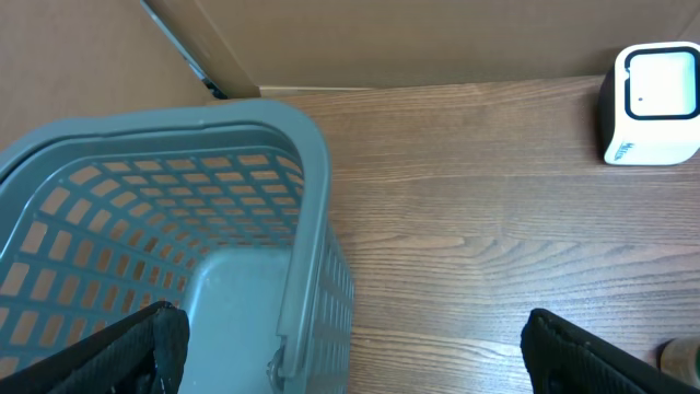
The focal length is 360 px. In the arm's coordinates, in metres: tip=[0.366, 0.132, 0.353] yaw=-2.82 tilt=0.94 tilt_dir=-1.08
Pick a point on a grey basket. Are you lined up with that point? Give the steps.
Grey basket: at (159, 212)
Where the gripper would land if lowered vertically: (419, 365)
Error right in the image ≈ -0.273 m
Error up in the image ≈ 0.151 m
Image right, in the arm's axes = (cos(yaw), sin(yaw)) = (cos(-2.82), sin(-2.82)) = (-0.949, -0.316)
Image up, in the arm's axes = (-sin(yaw), cos(yaw)) = (0.316, -0.949)
Move = error right × image right + error up × image up = -0.273 × (-0.949, -0.316) + 0.151 × (0.316, -0.949) = (0.307, -0.057) m
New position = tip + move = (0.366, 0.132) + (0.307, -0.057) = (0.673, 0.075) m
Distance to move = √(0.307² + (-0.057)²) = 0.312 m
Lined up (within 0.02 m)? 0.312 ≥ 0.02, so no
